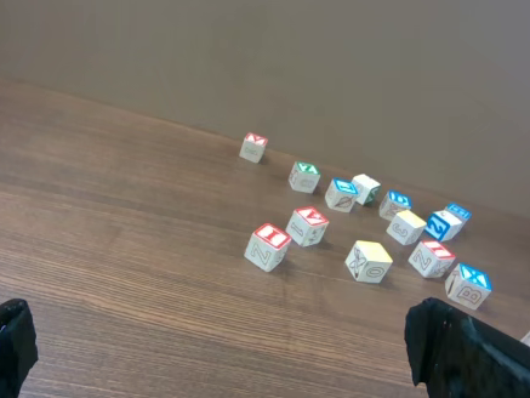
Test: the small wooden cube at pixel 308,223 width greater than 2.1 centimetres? yes
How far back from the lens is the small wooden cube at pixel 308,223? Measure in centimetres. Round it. It's about 42 centimetres away.
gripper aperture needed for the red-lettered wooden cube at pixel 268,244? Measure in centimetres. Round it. About 4 centimetres across.
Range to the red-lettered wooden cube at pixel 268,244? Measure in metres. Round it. Roughly 0.37 metres from the viewpoint.
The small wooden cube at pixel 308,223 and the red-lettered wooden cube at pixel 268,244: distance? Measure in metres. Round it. About 0.07 metres, straight-line.
